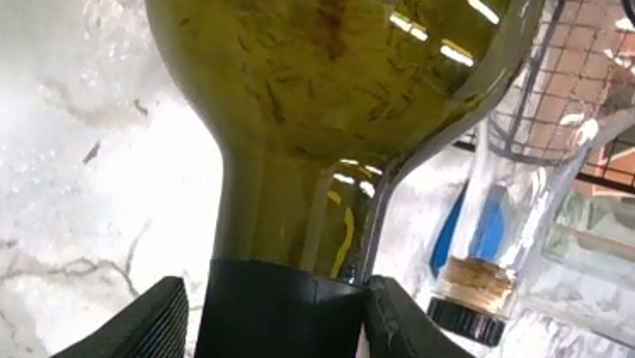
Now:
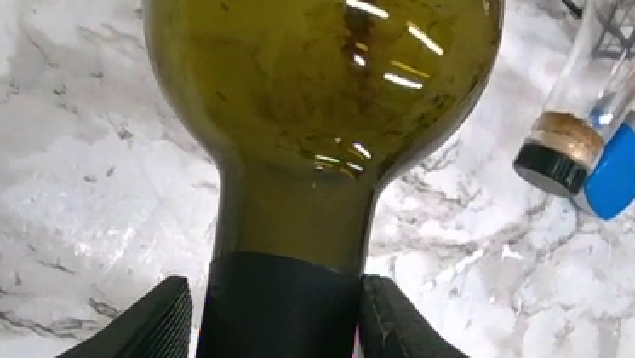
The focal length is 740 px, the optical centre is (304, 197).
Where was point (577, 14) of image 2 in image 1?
hidden
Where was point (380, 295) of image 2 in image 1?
on the gripper
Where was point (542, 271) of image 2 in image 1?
hidden
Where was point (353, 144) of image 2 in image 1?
moved
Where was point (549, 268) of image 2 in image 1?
hidden
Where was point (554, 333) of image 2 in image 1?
out of view
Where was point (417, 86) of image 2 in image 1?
moved
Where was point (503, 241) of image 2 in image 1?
hidden
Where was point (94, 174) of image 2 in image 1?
out of view
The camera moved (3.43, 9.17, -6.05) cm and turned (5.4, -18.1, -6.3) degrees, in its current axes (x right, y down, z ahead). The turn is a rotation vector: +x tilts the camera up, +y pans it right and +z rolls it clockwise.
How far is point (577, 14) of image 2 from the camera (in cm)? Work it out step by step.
Match in image 1: hidden, so can't triangulate
Depth by eye: about 36.3 cm
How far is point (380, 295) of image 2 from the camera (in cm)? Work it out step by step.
Match in image 1: it moves with the camera, so can't triangulate
Depth by eye: about 12.6 cm
